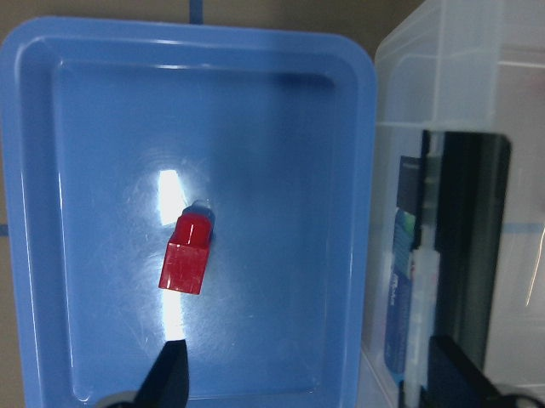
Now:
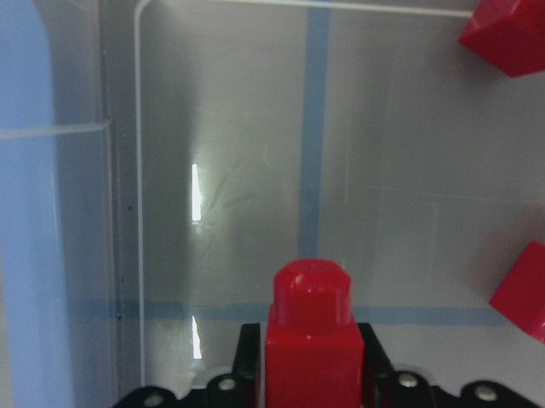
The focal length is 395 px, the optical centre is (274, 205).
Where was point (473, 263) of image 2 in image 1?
out of view
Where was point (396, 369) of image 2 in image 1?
on the gripper
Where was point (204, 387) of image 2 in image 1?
on the gripper
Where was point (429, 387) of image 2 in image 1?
on the gripper
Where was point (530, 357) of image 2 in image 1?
out of view
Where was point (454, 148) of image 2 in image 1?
out of view
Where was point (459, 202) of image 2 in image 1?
out of view
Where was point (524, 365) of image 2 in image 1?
out of view
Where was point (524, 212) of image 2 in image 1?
out of view
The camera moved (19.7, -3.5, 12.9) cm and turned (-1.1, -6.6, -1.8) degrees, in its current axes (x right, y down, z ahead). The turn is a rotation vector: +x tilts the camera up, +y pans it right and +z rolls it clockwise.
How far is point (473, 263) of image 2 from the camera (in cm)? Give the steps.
In image 1: out of view, so can't triangulate
Depth by eye ≈ 19.6 cm
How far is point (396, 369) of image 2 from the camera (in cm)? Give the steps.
In image 1: it moves with the camera, so can't triangulate
Depth by eye ≈ 12.1 cm
